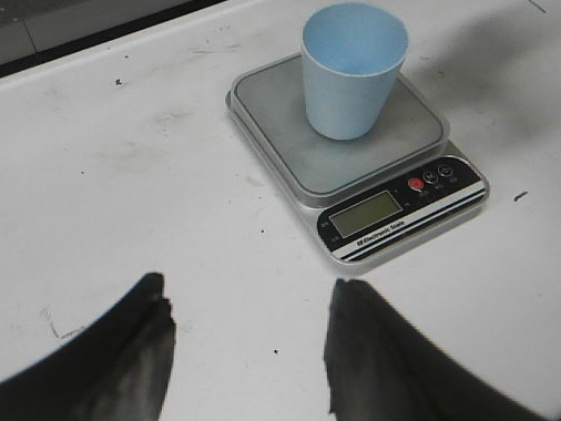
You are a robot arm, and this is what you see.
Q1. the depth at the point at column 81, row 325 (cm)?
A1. approximately 38.7cm

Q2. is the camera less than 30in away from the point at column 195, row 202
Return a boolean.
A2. true

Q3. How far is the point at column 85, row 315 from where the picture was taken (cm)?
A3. approximately 39.1cm

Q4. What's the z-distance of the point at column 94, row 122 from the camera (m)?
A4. approximately 0.489m

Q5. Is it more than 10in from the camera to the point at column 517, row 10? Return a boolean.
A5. true

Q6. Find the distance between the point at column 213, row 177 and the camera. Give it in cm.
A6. approximately 45.9cm

